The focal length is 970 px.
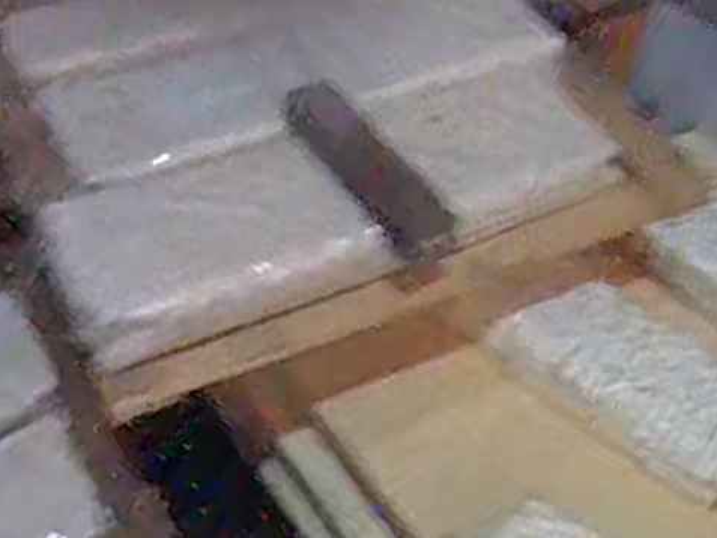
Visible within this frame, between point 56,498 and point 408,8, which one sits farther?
point 408,8

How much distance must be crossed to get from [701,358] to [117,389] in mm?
350

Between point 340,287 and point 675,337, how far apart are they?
23.5cm

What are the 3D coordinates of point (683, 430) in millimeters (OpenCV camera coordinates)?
(189, 94, 562)

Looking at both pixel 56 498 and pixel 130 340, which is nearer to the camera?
pixel 130 340

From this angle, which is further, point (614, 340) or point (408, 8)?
point (408, 8)

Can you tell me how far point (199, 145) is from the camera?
529 mm

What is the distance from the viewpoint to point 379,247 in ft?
1.62

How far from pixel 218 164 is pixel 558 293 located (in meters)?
0.23

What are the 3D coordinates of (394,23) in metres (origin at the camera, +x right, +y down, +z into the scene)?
(0.025, -0.169, 0.668)

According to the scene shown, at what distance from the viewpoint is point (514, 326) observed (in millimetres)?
610

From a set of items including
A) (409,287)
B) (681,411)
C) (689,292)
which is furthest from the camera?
(689,292)

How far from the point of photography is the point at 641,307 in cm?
61.8

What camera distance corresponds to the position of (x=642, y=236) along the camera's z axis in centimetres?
65.1

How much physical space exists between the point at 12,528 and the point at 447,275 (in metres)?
0.27

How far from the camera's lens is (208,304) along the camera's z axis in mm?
468

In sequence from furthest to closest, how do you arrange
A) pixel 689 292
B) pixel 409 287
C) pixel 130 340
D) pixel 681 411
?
pixel 689 292 → pixel 681 411 → pixel 409 287 → pixel 130 340

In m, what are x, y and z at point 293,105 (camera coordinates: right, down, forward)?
(-0.035, -0.088, 0.529)

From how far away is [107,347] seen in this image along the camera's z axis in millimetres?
451

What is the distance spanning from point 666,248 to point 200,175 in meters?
0.32

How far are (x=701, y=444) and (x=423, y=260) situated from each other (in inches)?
7.87

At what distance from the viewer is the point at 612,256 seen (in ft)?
2.12

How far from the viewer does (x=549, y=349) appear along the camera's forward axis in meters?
0.60
